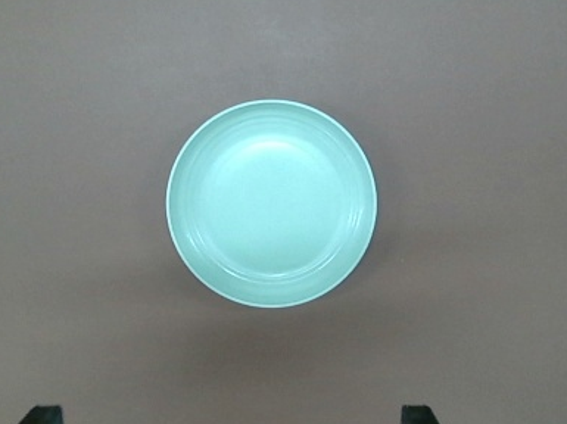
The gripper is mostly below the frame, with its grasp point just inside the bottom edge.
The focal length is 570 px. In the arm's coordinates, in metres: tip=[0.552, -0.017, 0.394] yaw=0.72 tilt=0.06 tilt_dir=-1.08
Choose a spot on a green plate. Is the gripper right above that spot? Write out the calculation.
Green plate: at (270, 187)
Going straight down, the gripper lands at: (265, 206)
Gap right in the image ≈ 0.005 m
Gap up in the image ≈ 0.018 m
Image right, in the arm's axes = (cos(yaw), sin(yaw)) = (cos(0.72), sin(0.72)) = (0.752, 0.659)
Image up, in the arm's axes = (-sin(yaw), cos(yaw)) = (-0.659, 0.752)
Move = gap right × image right + gap up × image up = 0.005 × (0.752, 0.659) + 0.018 × (-0.659, 0.752) = (-0.008, 0.017) m
New position = tip + move = (0.552, -0.017) + (-0.008, 0.017) = (0.544, 0.000) m
Length of the move = √((-0.008)² + 0.017²) = 0.019 m
Lined up (within 0.02 m)? 0.019 < 0.02, so yes
